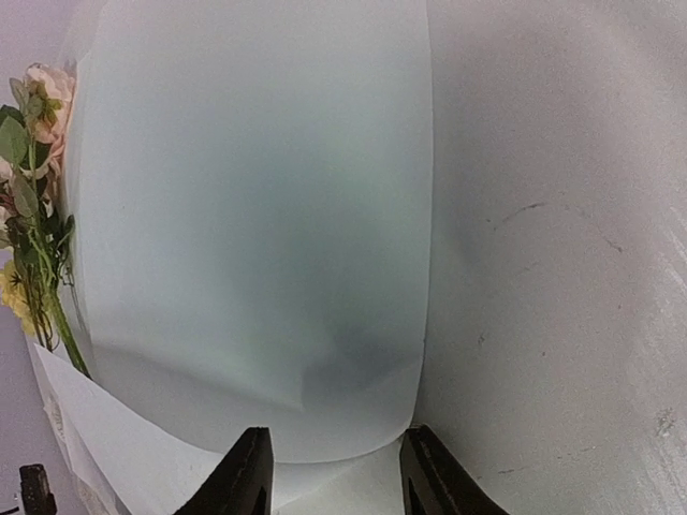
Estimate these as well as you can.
depth of the surface at (438, 30)
(1) 26.6 cm (2) 8.3 cm (3) 4.6 cm (4) 14.9 cm
2
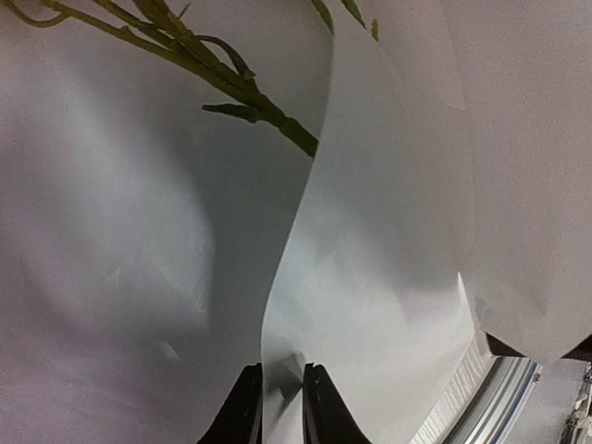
depth of the surface at (470, 395)
(1) 19.2 cm (2) 9.0 cm (3) 4.3 cm
1
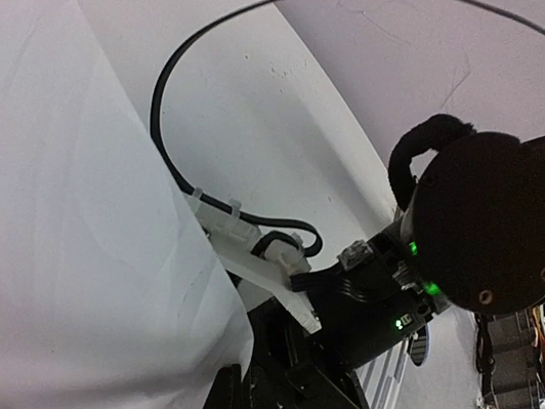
depth of the surface at (353, 368)
(1) 25.7 cm (2) 16.9 cm
2
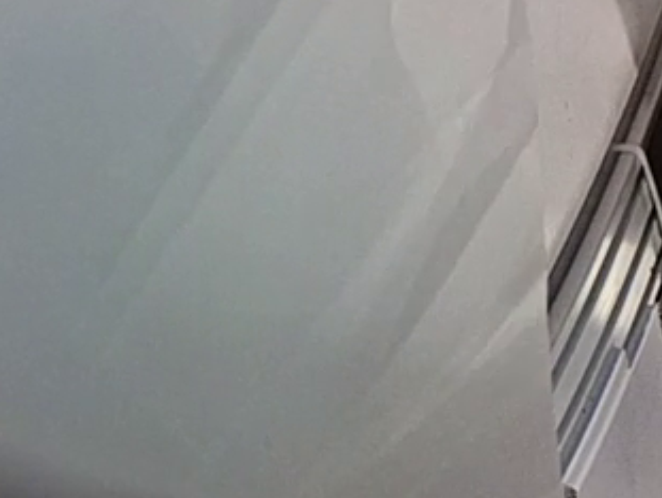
depth of the surface at (237, 390)
(1) 19.6 cm (2) 10.6 cm
1
